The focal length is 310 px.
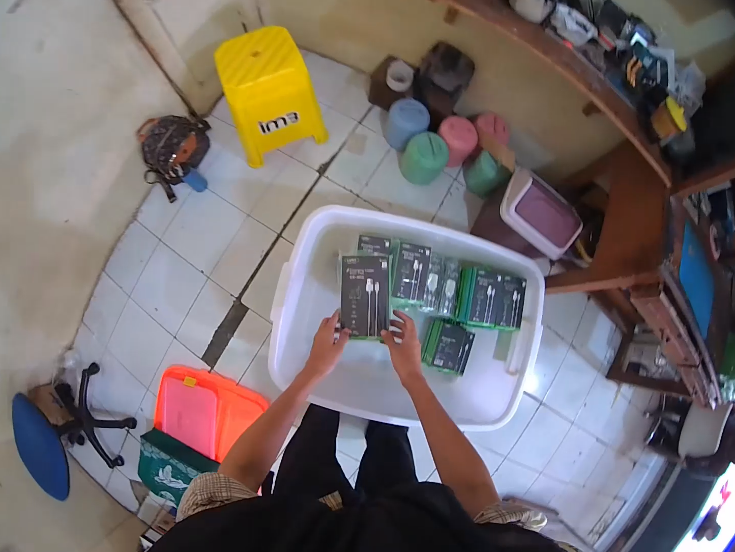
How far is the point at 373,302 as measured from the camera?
57.2 centimetres

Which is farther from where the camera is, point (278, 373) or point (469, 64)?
point (469, 64)

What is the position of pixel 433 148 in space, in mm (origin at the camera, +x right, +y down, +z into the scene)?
(243, -450, 1039)

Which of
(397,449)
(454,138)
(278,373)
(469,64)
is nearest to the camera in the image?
(397,449)

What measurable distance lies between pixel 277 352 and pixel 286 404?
327 mm

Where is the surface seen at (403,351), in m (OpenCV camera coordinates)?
(0.062, 0.126, 0.515)

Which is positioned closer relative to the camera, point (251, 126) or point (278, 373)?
point (278, 373)

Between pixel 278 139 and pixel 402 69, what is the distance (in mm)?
553

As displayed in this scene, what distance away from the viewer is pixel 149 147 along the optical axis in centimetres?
88.7

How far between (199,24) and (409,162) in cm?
97.2

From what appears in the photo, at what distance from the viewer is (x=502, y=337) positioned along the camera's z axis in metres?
0.93

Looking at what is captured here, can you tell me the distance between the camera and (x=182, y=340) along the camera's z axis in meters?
1.07

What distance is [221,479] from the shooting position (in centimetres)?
25.3

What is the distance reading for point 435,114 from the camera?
1.05 meters

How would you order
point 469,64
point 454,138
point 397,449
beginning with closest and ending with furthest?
point 397,449, point 469,64, point 454,138

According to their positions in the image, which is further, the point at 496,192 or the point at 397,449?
the point at 496,192

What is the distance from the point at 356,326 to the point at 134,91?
1.10 meters

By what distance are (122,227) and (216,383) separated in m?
0.79

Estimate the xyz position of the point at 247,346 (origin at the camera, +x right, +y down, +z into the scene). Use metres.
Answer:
(-0.448, 0.271, 1.098)

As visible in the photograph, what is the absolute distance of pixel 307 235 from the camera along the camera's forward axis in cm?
76.2

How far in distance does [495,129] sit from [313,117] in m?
0.71

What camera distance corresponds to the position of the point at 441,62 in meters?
0.88

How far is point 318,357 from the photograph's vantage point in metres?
0.51
